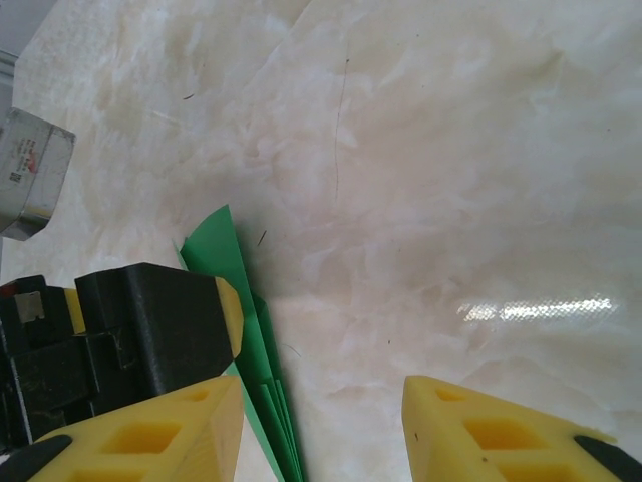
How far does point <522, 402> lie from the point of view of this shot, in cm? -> Approximately 13.5 centimeters
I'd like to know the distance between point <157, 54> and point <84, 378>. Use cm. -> Approximately 28.8 centimeters
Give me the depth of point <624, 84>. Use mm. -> Approximately 126 millimeters
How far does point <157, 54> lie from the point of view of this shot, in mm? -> Approximately 320 millimeters
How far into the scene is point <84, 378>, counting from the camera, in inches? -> Approximately 4.6 inches
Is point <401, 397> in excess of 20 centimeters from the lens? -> Nope
